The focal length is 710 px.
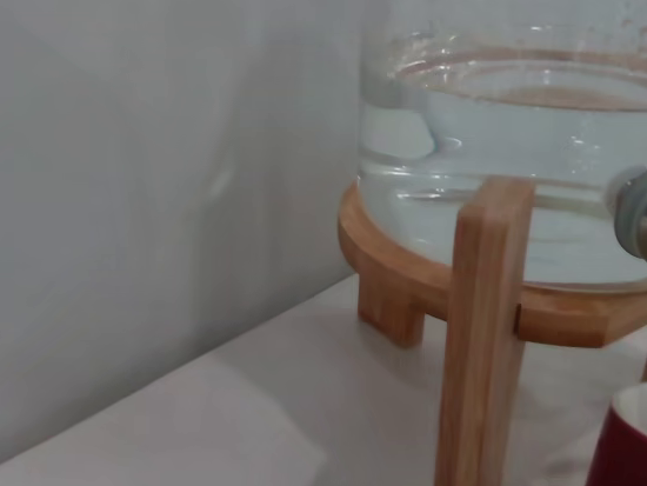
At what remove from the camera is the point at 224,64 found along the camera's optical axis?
33.1 cm

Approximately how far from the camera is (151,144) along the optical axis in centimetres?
31.6

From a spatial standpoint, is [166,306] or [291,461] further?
[166,306]

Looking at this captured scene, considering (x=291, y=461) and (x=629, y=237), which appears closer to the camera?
(x=629, y=237)

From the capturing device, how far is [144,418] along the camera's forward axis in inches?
12.75

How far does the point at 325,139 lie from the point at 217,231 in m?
0.084

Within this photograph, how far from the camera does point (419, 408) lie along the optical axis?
0.334 m

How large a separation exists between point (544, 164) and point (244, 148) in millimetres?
177

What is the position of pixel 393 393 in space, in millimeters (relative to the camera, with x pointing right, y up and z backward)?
(33, -72, -343)

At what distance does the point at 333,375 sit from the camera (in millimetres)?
354

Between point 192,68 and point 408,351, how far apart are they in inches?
6.99

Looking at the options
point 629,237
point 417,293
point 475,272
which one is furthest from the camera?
point 417,293

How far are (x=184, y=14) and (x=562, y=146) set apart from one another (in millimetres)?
175

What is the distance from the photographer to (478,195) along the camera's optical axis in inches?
7.84

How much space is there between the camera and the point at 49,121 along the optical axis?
27.8 centimetres

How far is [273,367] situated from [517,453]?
0.121 m

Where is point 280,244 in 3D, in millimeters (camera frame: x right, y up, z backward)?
(-24, -1, -398)

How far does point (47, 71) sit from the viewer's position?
0.272 m

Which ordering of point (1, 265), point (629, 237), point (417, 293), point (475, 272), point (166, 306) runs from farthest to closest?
point (166, 306) > point (1, 265) > point (417, 293) > point (629, 237) > point (475, 272)

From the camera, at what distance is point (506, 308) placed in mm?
211

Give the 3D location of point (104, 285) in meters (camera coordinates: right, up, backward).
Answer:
(-0.098, -0.019, -0.321)

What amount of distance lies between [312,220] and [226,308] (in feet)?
0.236

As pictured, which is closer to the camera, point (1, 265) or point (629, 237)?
point (629, 237)
